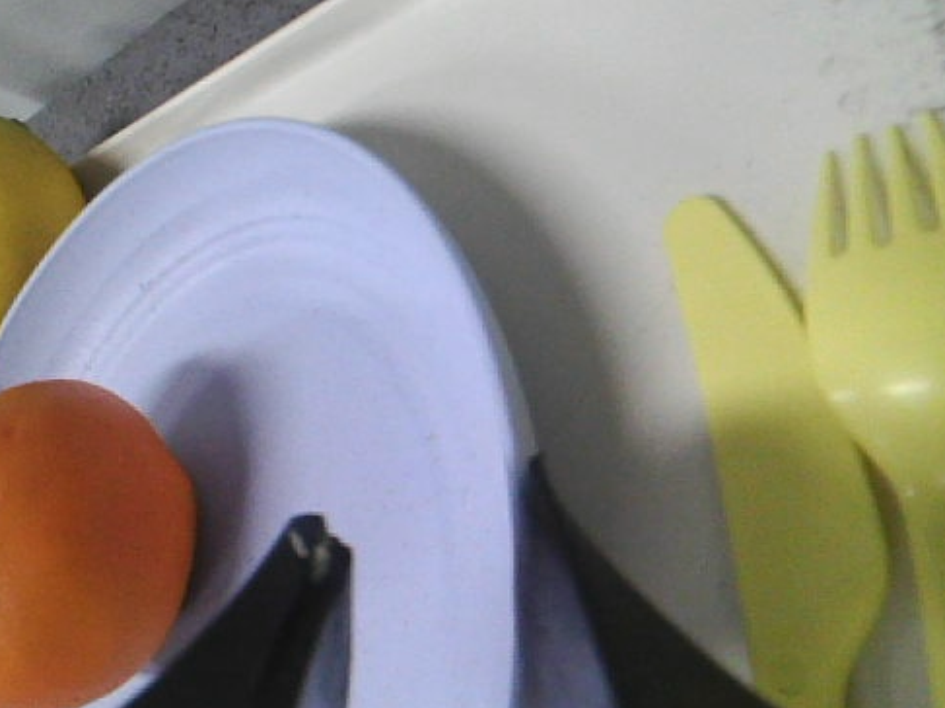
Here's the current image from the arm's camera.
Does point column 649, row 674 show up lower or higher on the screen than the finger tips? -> In the 2D image, point column 649, row 674 appears lower than the finger tips.
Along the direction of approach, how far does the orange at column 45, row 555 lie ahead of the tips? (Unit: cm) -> It's 5.9 cm.
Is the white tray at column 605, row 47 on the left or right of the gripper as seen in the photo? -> Right, I think.
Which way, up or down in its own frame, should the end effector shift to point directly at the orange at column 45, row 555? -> You'd move down.
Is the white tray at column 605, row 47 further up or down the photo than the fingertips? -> In the photo, the white tray at column 605, row 47 appears further up.
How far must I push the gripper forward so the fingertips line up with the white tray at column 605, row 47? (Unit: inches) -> Roughly 4.1 in.
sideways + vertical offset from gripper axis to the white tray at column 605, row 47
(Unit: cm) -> Go 3.7 cm right and 5.4 cm up.
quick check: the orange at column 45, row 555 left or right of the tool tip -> Going by the photo, left.
